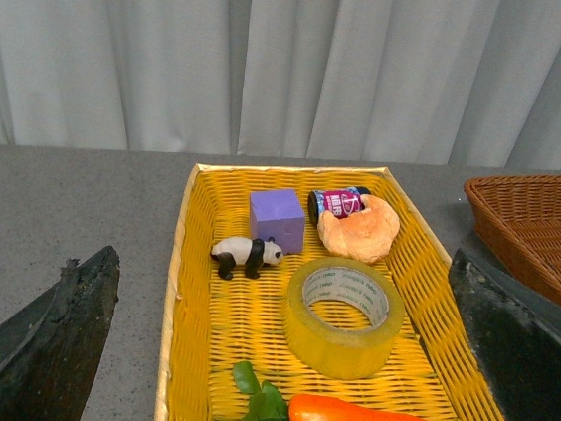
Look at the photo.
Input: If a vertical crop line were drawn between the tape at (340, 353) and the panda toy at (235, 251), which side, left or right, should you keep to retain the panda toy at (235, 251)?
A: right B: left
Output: B: left
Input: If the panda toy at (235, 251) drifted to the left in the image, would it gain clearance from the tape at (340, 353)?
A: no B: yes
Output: B: yes
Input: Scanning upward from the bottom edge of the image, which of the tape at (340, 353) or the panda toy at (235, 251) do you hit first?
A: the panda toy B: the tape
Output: B: the tape
